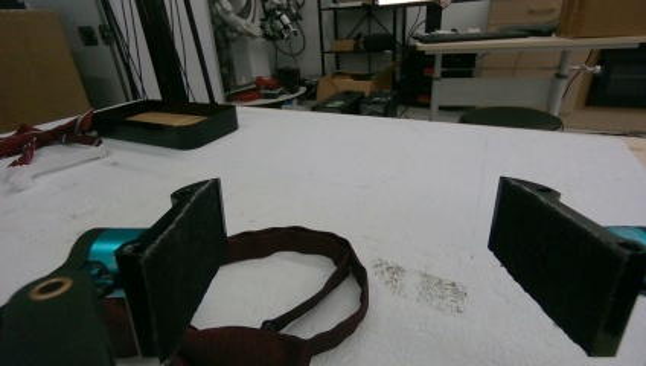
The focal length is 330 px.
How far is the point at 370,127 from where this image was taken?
0.423 meters

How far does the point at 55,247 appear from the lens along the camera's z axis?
0.754ft

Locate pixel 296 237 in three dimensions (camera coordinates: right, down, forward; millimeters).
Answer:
(-16, 34, 209)

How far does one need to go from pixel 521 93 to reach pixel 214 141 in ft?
5.744

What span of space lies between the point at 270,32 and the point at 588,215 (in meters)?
2.983

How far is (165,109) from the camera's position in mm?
521

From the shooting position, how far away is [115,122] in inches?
16.99

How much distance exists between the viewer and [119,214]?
267 mm

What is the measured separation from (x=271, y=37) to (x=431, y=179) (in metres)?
2.911

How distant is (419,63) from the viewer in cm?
269.8

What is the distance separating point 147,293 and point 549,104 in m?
1.950

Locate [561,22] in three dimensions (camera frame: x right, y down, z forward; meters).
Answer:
(0.922, -0.621, 1.264)

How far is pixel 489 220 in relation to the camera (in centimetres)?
22.5

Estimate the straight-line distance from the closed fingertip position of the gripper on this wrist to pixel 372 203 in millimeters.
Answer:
147

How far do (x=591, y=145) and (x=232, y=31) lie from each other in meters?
2.894

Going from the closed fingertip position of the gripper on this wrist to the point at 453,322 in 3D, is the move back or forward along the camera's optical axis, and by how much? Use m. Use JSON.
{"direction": "forward", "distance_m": 0.043}

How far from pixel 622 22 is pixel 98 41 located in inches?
99.02

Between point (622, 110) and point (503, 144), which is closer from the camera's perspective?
point (503, 144)

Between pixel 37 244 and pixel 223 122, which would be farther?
pixel 223 122

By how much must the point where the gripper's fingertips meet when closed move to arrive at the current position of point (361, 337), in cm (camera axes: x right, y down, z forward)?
(0.9, 6.3, 3.9)

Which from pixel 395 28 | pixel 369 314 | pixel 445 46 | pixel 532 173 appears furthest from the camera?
pixel 395 28

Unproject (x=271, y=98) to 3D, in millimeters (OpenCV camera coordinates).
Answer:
(-457, -769, 2995)

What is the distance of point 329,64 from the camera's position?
3434 mm

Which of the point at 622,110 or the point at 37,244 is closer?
the point at 37,244

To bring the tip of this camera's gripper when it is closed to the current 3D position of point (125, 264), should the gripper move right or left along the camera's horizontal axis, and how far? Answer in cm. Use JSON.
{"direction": "left", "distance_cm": 4.6}

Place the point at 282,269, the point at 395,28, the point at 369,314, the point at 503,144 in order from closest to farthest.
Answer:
the point at 369,314 → the point at 282,269 → the point at 503,144 → the point at 395,28

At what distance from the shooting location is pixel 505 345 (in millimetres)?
143
